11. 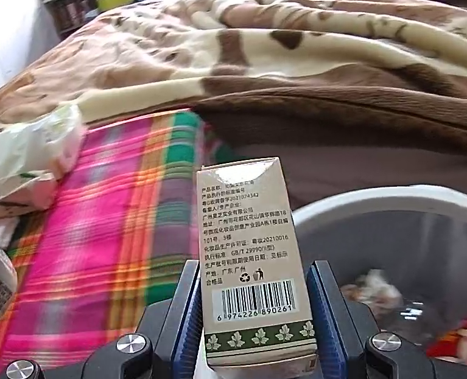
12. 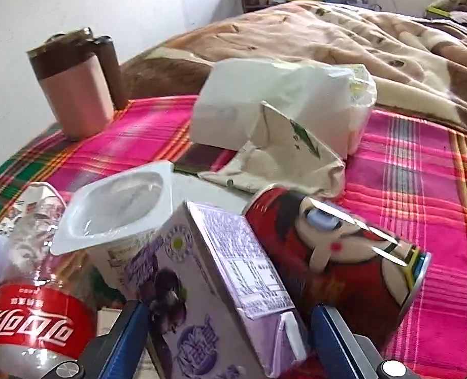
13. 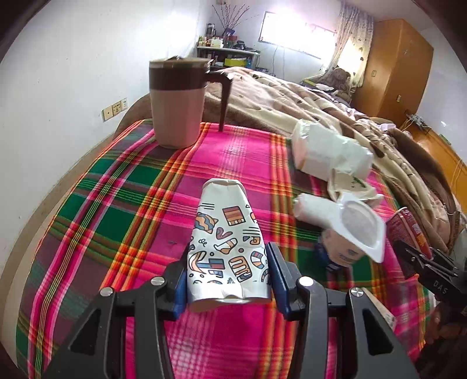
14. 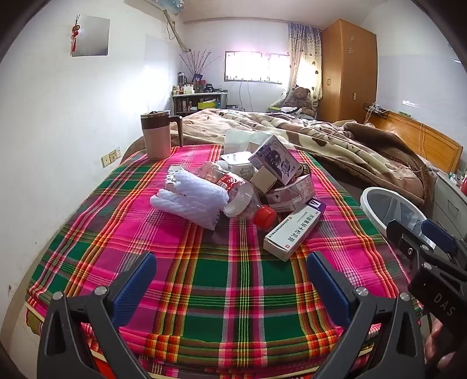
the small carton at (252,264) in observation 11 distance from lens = 107 mm
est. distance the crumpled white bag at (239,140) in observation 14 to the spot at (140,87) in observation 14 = 1701 mm
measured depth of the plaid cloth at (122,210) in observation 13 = 167 mm
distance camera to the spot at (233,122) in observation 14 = 1122 mm
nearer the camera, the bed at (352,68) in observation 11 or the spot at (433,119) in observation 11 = the spot at (433,119) in observation 11
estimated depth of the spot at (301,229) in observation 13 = 189 mm
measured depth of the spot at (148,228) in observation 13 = 160 mm
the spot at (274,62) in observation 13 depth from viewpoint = 1845 mm
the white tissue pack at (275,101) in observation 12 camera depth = 241 mm
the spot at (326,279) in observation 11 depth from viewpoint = 103 mm
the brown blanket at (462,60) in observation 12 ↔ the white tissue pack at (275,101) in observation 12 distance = 672 mm
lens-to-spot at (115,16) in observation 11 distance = 1416 mm
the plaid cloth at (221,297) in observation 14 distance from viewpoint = 165 mm
